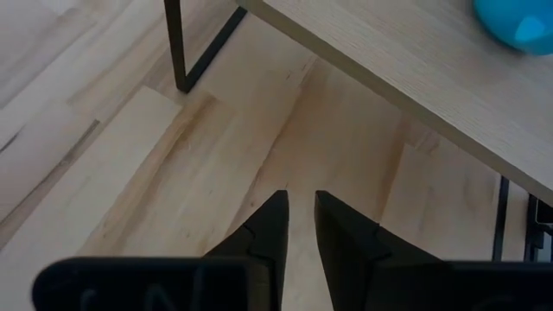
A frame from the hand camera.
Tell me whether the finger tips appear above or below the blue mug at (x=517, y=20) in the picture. Below.
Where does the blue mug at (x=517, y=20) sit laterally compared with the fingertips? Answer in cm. Right by 13.7 centimeters.
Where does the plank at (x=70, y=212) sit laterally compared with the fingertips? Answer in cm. Left by 17.8 centimeters.
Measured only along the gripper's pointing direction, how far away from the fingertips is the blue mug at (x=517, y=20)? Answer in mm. 94 millimeters.
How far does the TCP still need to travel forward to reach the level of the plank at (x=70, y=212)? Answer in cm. 9.8 centimeters.
